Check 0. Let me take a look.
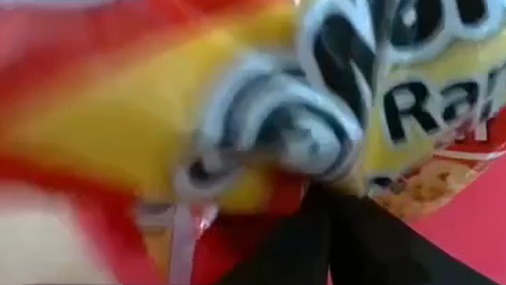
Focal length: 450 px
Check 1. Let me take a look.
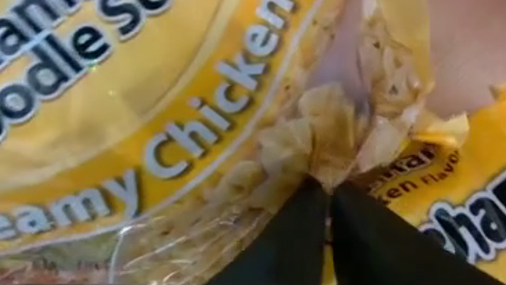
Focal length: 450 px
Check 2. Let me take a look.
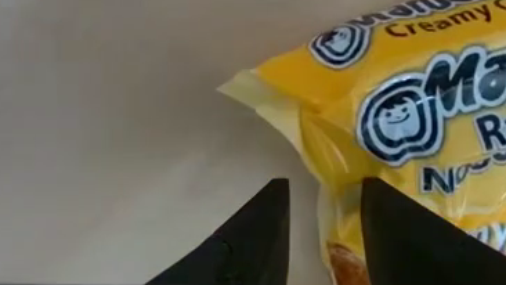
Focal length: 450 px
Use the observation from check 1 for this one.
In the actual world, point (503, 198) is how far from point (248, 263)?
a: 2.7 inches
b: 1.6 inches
a
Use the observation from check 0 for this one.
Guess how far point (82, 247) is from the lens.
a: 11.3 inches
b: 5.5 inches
b
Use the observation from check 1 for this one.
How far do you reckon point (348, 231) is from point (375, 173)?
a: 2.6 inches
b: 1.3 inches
b
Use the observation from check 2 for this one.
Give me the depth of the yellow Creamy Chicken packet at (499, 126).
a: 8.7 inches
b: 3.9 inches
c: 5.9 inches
b
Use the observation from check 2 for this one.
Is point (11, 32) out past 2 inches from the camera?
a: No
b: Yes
b
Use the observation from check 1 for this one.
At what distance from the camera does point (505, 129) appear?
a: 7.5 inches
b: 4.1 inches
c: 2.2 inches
b
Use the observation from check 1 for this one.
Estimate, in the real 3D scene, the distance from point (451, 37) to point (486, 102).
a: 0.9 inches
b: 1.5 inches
a
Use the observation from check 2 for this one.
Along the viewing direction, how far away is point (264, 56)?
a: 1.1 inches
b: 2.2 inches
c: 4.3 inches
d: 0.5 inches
c
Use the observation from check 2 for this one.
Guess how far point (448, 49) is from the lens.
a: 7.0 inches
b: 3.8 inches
b
